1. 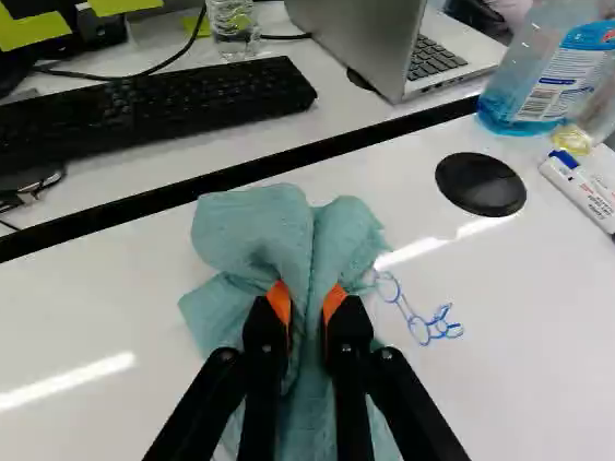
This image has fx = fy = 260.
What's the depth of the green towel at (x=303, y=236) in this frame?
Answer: 143 millimetres.
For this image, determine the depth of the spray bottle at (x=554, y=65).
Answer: 248 millimetres.
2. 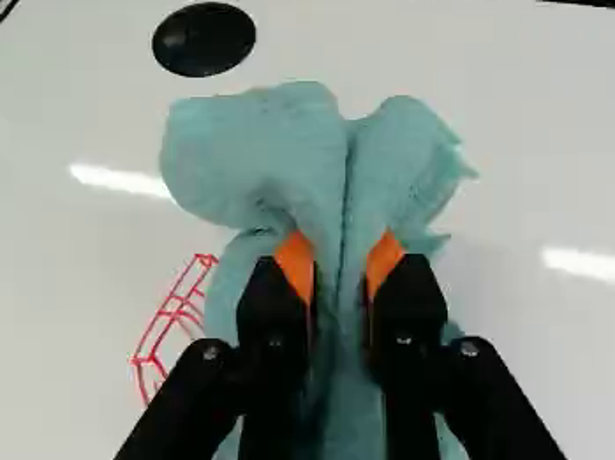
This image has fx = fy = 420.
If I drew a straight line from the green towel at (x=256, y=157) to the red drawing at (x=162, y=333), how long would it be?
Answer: 145 millimetres.
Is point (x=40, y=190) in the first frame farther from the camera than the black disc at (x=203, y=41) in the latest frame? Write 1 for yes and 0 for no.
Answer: 0
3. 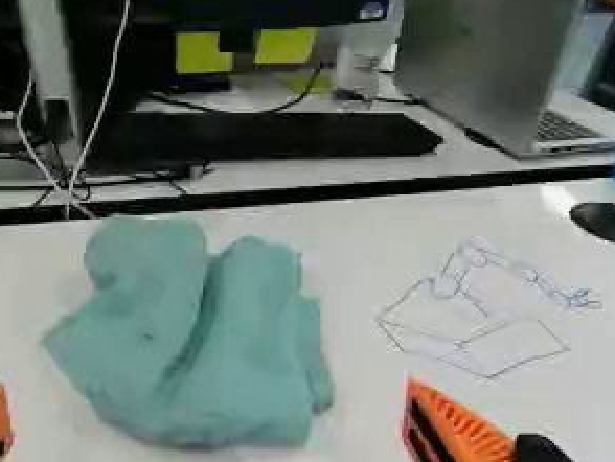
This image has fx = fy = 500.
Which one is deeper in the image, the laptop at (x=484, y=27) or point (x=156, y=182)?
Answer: The laptop at (x=484, y=27).
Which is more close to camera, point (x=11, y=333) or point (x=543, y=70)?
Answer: Point (x=11, y=333).
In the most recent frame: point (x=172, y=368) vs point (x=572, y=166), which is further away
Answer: Point (x=572, y=166).
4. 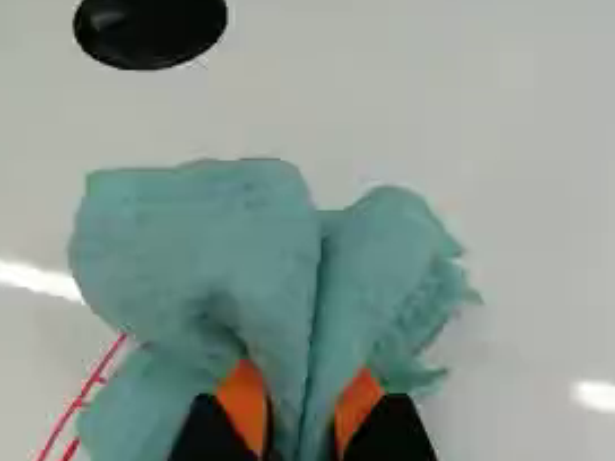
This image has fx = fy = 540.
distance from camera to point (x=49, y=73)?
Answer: 289 millimetres.
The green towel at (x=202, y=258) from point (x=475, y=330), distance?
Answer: 119 millimetres.
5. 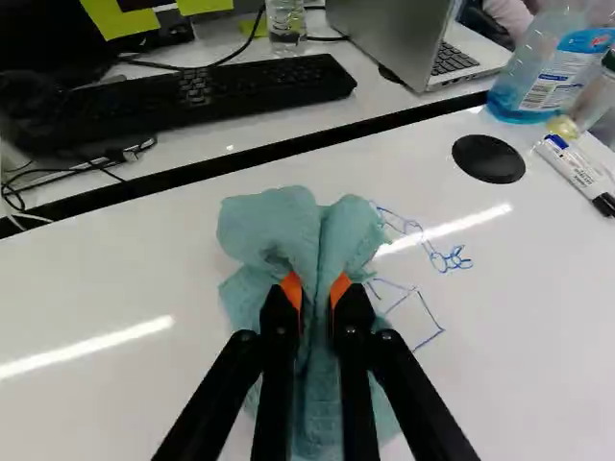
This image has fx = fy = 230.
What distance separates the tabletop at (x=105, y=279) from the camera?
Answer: 218 millimetres.
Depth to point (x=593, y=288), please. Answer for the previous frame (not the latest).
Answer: 228 millimetres.
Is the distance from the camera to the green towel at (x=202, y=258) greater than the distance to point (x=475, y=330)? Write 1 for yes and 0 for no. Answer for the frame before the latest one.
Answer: 0
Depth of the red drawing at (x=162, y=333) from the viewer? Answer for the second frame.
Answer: 258 millimetres.
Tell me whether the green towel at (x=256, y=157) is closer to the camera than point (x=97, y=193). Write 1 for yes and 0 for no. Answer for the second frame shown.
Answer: 1
